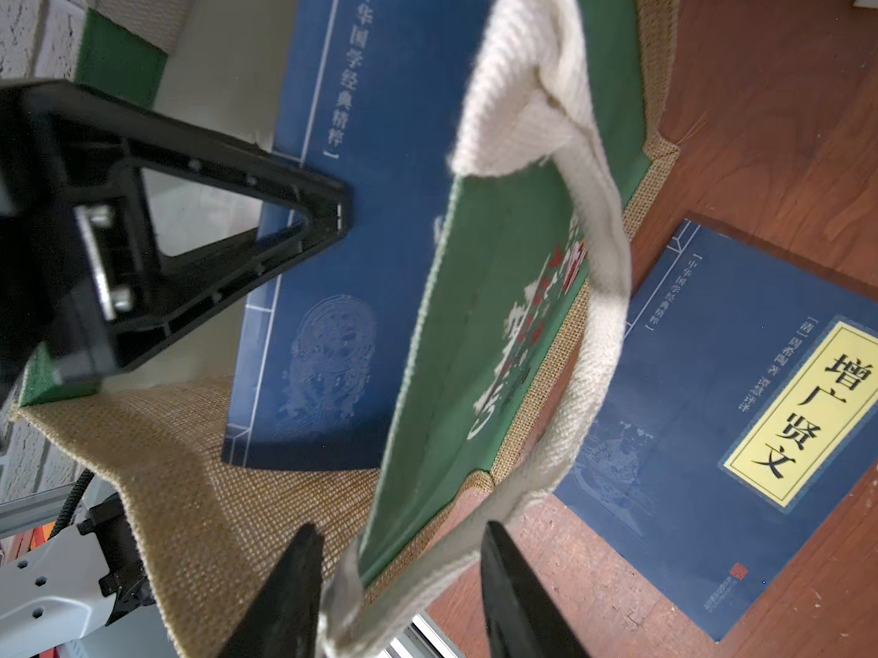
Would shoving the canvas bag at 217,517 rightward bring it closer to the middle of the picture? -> yes
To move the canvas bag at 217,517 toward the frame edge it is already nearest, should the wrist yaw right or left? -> right
